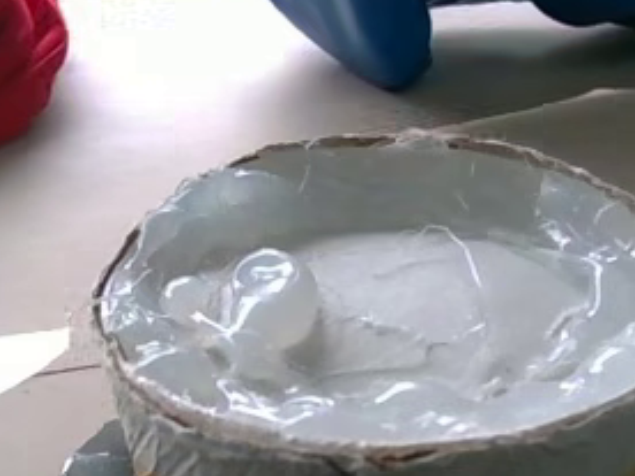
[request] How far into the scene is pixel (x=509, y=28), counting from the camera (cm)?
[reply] ~50.0 cm.
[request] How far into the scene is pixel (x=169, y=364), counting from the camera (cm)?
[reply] ~6.9 cm.
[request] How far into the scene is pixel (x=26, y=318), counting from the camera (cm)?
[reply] ~24.0 cm.
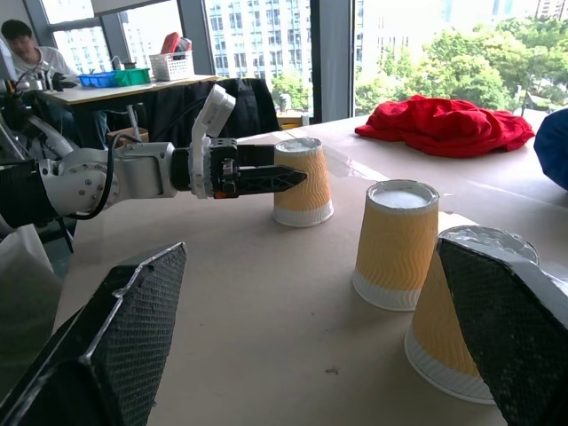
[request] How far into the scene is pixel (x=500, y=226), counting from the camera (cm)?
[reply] ~36.1 cm.
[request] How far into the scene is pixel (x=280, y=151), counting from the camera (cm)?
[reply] ~36.4 cm.
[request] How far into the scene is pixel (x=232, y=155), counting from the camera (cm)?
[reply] ~36.3 cm.
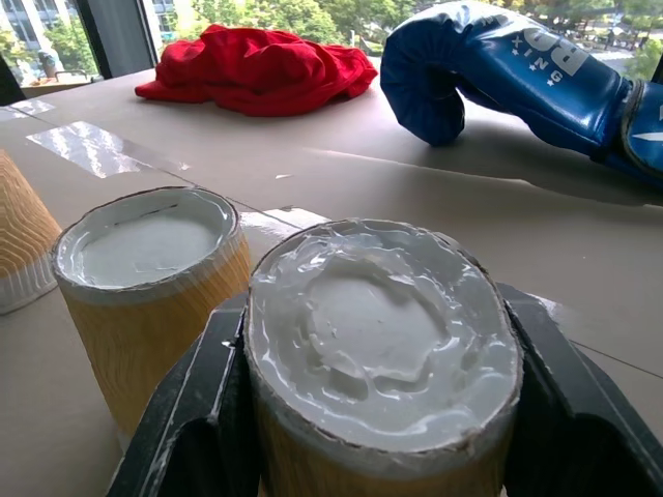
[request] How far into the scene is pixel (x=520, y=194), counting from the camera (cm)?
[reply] ~27.5 cm.
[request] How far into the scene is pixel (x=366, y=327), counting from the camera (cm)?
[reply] ~7.0 cm.
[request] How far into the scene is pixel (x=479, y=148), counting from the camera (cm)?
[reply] ~34.3 cm.
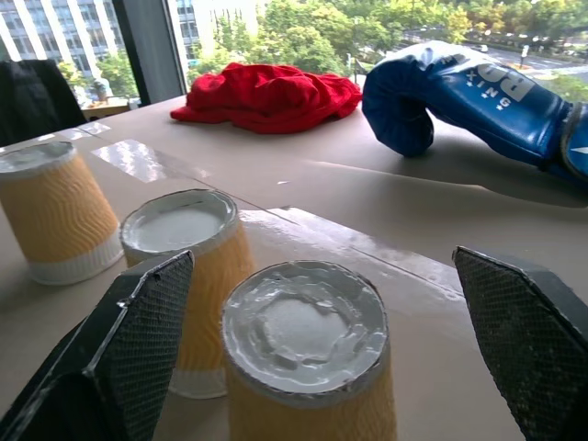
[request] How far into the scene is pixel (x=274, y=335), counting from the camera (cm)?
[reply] ~10.5 cm.
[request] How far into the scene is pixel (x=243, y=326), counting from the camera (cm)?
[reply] ~10.8 cm.
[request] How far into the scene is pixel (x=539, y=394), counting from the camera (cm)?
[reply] ~6.7 cm.
